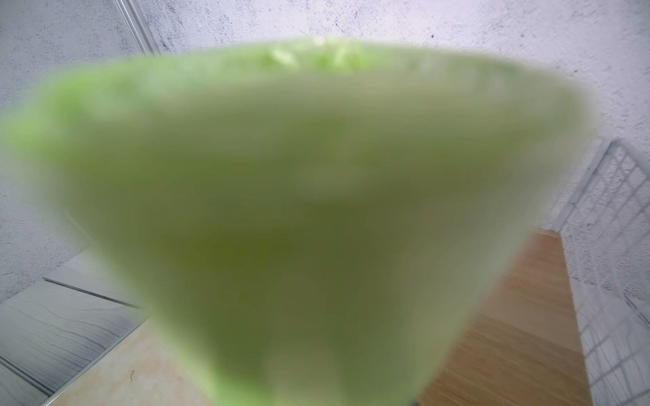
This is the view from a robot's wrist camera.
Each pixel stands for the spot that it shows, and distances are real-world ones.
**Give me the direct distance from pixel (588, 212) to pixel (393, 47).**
29.1 cm.

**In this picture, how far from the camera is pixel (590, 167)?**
24.1 cm.

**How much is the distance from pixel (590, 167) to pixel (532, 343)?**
24.0 cm.

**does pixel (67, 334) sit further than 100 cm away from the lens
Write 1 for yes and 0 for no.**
0

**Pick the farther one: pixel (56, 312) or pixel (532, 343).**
Pixel (56, 312).

